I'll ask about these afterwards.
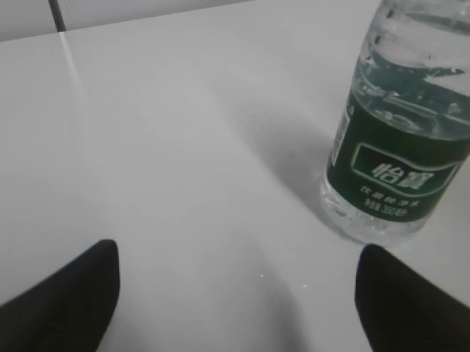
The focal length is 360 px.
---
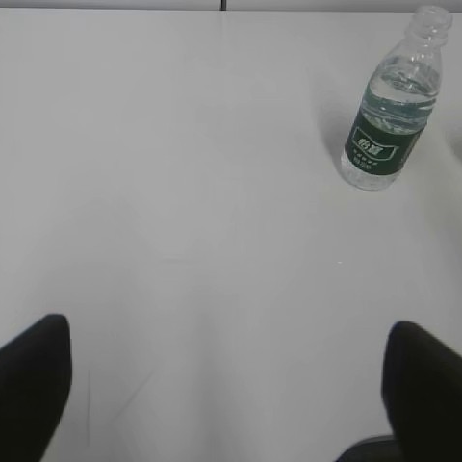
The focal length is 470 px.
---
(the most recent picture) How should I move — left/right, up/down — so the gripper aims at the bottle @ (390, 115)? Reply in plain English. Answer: Centering the claw on the bottle @ (390, 115) means moving it 12.1 cm right and 1.9 cm up.
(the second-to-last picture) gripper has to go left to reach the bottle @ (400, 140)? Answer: nope
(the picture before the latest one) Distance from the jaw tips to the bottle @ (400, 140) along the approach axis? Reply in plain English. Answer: Along the gripper's pointing direction, the bottle @ (400, 140) lies ahead of the fingertips by 3.0 cm.
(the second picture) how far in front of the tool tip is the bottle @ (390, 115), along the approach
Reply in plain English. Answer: The bottle @ (390, 115) lies ahead of the gripper tips, along the gripper axis, by 26.7 cm.
